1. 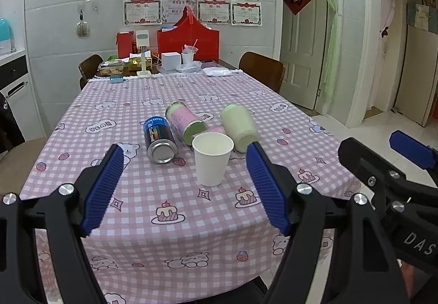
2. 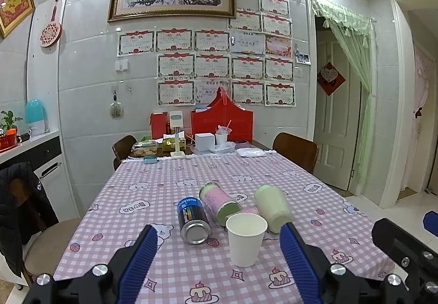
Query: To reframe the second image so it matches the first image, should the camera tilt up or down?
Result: down
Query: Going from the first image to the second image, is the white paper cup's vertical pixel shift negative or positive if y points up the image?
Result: negative
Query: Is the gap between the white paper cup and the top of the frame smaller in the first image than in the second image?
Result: yes
